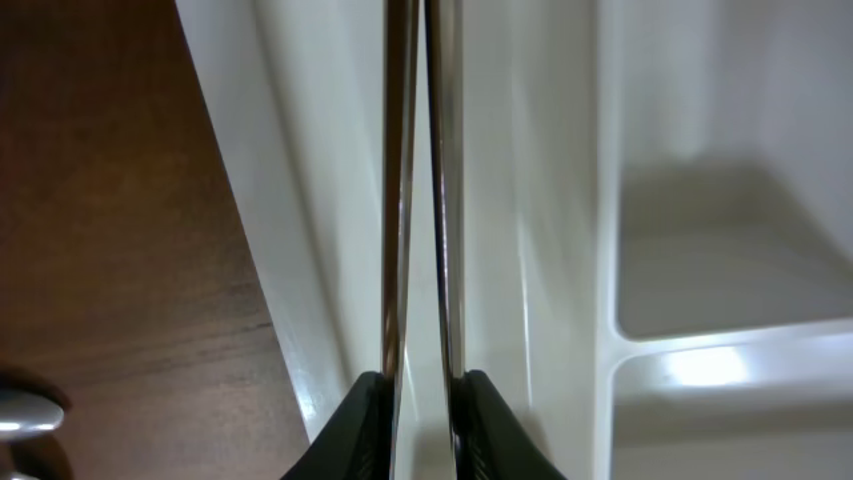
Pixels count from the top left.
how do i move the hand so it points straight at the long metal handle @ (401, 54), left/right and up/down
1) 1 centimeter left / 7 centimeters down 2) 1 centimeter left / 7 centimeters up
2)
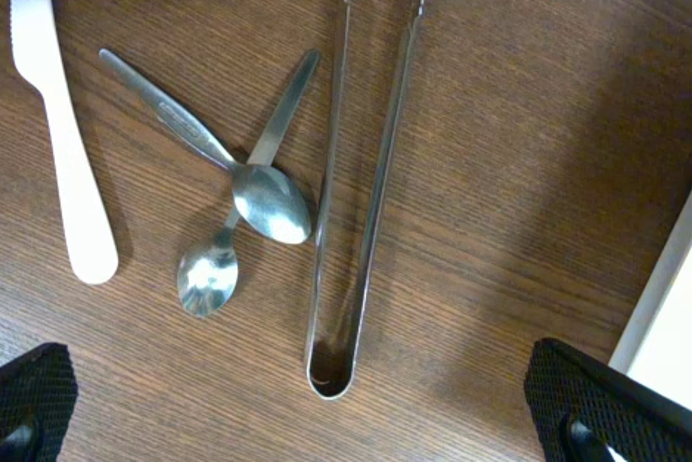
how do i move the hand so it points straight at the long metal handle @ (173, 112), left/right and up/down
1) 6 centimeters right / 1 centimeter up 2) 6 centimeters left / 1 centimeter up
2)
